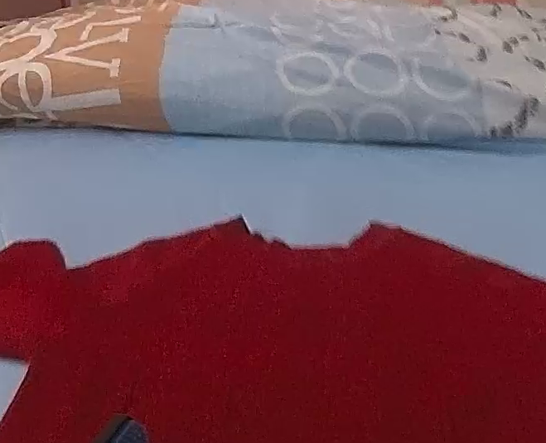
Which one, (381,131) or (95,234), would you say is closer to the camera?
(95,234)

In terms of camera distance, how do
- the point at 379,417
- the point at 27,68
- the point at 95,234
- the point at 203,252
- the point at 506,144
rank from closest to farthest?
the point at 379,417 < the point at 203,252 < the point at 95,234 < the point at 506,144 < the point at 27,68

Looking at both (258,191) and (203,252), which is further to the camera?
(258,191)

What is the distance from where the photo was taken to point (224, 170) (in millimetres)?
692

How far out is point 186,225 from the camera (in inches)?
22.40

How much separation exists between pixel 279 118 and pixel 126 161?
23.7 centimetres

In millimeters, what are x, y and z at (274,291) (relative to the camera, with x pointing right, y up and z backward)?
(1, -60, -444)

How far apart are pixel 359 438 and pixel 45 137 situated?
0.799 meters

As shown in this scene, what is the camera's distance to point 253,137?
78.4cm

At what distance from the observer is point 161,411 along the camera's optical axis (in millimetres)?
338

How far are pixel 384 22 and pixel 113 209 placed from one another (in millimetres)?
587

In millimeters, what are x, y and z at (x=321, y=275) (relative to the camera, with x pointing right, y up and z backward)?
(44, -49, -462)

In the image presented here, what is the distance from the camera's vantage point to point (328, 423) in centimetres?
32.2

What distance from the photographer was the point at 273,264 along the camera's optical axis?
0.481 m

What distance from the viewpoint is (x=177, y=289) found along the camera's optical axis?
45.4 cm

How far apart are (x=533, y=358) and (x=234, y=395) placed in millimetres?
233

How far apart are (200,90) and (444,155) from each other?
15.01 inches

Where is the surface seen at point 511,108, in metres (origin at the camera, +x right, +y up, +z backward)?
(0.346, 0.177, -0.686)

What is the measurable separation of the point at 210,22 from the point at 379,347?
66.0cm

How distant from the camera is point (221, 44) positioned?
0.794m

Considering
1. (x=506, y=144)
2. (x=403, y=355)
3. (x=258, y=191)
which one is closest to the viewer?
(x=403, y=355)

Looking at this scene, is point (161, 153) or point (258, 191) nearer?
point (258, 191)

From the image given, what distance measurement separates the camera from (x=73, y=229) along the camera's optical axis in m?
0.582
